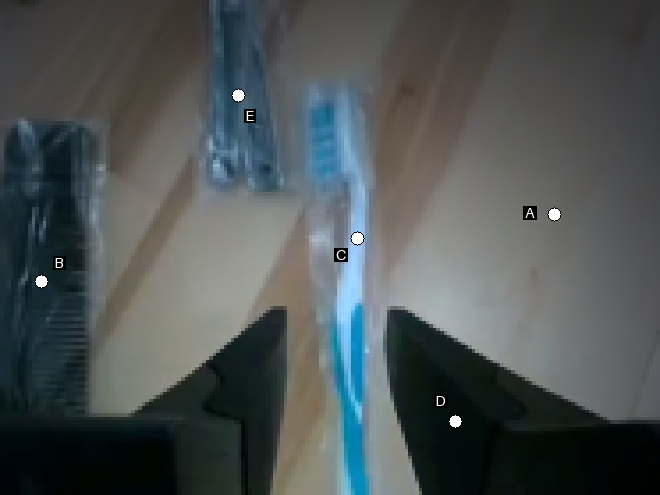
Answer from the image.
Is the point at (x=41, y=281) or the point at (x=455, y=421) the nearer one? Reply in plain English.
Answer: Comparing how far the point at (x=41, y=281) and the point at (x=455, y=421) are from the camera, the nearer is the point at (x=455, y=421).
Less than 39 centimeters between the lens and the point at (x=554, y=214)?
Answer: Yes
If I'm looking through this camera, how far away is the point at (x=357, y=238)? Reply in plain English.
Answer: From where the picture was taken, the point at (x=357, y=238) is about 14.8 centimeters away.
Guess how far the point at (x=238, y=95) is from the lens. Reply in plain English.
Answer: From the lens, the point at (x=238, y=95) is about 15.8 centimeters away.
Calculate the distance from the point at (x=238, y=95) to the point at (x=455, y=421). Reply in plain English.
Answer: Straight-line distance, the point at (x=238, y=95) to the point at (x=455, y=421): 13.0 centimeters.
